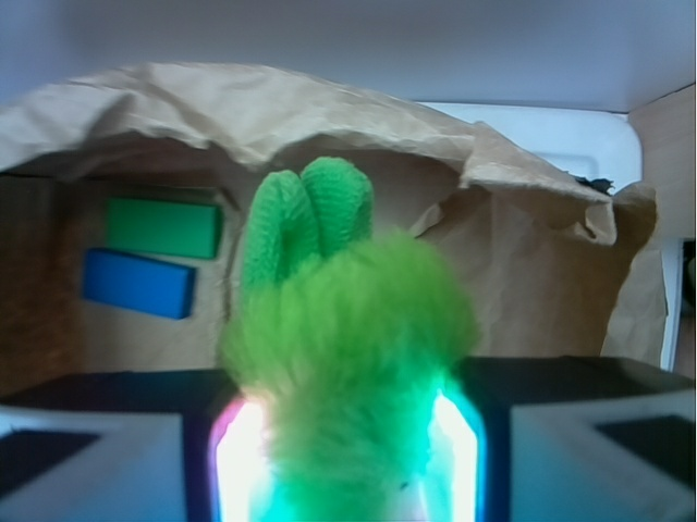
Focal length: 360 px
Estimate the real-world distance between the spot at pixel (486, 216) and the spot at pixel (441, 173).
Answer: I get 3.4 cm.
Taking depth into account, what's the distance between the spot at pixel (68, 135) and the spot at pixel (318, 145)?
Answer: I'd say 6.0 cm.
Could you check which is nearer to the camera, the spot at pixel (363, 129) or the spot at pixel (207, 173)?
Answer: Going with the spot at pixel (363, 129).
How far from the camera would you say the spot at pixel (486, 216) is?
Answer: It's about 19.6 cm away.
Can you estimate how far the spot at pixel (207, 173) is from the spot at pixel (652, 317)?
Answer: 20.9 cm
